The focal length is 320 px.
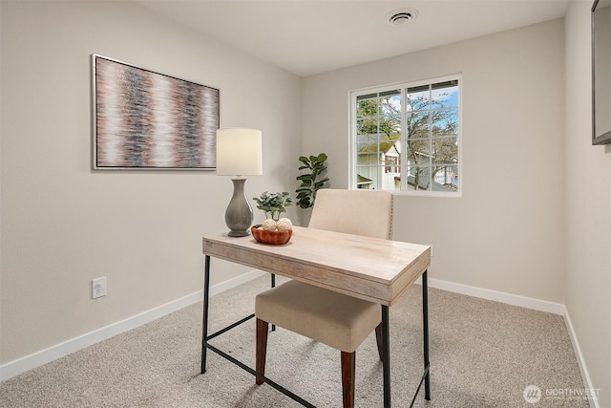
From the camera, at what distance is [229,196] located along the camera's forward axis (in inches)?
119

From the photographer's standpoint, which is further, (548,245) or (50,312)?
(548,245)

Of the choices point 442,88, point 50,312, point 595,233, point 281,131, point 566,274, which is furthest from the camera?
point 281,131

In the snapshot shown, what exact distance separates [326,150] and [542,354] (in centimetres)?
269

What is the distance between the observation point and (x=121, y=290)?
2264 mm

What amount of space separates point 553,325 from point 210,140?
3.07 m

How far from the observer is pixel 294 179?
3895 millimetres

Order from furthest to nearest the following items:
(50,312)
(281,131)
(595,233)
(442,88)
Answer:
(281,131) → (442,88) → (50,312) → (595,233)

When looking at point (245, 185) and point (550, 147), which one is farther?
point (245, 185)

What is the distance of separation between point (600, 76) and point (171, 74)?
2.63m

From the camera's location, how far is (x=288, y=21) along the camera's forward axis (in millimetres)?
2518

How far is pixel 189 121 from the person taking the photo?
2.62m

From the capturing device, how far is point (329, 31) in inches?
105

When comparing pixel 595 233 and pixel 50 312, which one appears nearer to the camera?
pixel 595 233

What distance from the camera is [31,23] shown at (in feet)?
5.81

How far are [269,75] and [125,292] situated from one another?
8.26 ft

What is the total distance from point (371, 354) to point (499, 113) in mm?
2254

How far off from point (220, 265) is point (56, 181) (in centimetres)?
148

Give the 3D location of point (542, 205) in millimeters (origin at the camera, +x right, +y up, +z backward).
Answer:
(1930, -16, -2576)

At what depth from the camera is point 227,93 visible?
9.73 ft

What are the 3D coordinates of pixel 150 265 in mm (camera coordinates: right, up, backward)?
(-1195, -471, -2439)

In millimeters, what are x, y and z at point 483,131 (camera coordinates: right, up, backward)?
(1576, 642, -2803)

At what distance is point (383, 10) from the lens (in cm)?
235
